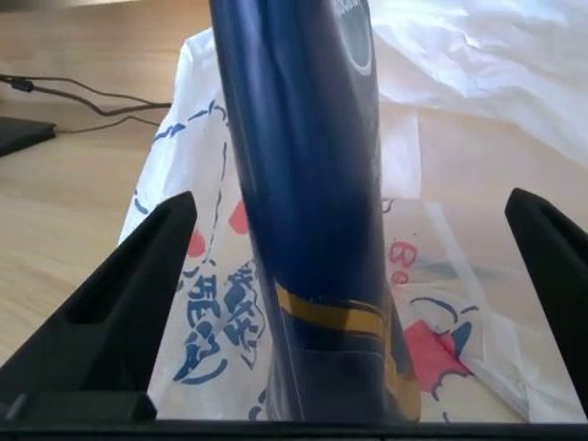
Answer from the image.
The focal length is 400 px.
Report the depth difference of point (86, 60) with respect to point (11, 147).
A. 0.04 metres B. 0.11 metres C. 0.02 metres D. 0.06 metres
B
What margin of depth does point (147, 110) have over point (112, 200)?
A. 1.14 metres B. 0.12 metres C. 0.25 metres D. 0.53 metres
C
Please estimate how far point (11, 147) lies from point (151, 41).
A. 0.13 metres B. 0.07 metres C. 0.42 metres D. 0.23 metres
D
Where along the depth axis is point (151, 41), counting from the camera?
A. 2.55 metres B. 0.58 metres C. 1.21 metres D. 0.28 metres
B
How far is point (6, 174) from where the picture was taken?
A. 0.22 metres B. 0.49 metres
B
Please tell me the depth of point (129, 162) as seen from the camera.
A. 0.05 metres B. 0.47 metres C. 0.23 metres D. 0.11 metres
B
What is the Euclidean distance between point (129, 162) and point (147, 110)?
A. 0.53 metres B. 0.21 metres C. 0.33 metres
B
